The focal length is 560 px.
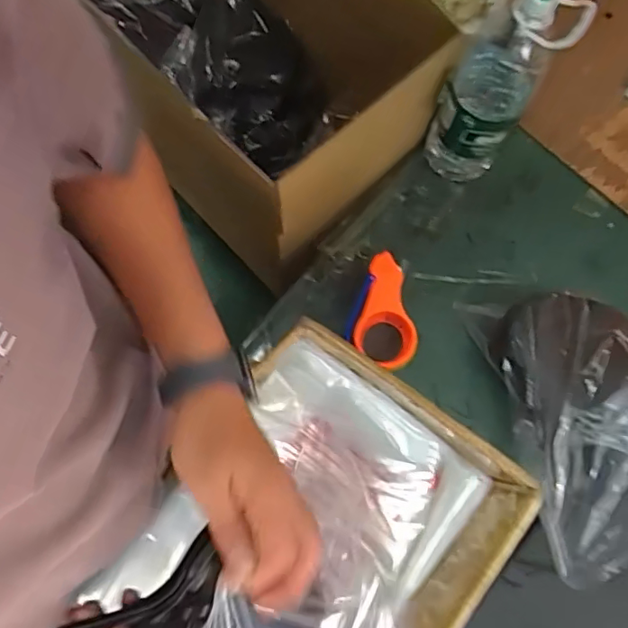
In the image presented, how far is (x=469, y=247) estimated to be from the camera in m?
0.82

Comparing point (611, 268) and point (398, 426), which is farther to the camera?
point (611, 268)

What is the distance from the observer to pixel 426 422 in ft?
2.12

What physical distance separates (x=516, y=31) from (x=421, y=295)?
35.7 cm

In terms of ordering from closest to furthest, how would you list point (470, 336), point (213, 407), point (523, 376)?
point (213, 407), point (523, 376), point (470, 336)

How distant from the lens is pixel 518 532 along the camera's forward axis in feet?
1.77

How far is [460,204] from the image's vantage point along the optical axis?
83.2cm

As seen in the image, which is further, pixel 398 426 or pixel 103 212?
pixel 398 426

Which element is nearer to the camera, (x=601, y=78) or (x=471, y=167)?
(x=601, y=78)

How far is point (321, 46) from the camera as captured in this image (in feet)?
3.23

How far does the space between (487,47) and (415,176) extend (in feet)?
0.64

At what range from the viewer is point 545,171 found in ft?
2.77

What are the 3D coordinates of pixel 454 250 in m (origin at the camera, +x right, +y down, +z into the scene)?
(0.207, -0.093, 0.824)

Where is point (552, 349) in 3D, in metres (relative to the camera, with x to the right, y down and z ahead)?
(0.296, 0.044, 0.693)

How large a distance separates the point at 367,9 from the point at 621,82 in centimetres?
36.9

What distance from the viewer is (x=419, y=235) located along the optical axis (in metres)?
0.83

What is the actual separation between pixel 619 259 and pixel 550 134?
0.21 m

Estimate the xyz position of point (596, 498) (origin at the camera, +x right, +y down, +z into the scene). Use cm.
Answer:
(31.9, 20.8, 62.8)

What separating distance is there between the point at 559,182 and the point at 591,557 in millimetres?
524

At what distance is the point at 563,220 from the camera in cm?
85.1

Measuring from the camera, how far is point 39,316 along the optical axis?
0.26 meters

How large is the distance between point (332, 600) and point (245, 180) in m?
0.47

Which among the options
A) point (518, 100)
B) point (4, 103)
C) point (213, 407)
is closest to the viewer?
point (4, 103)
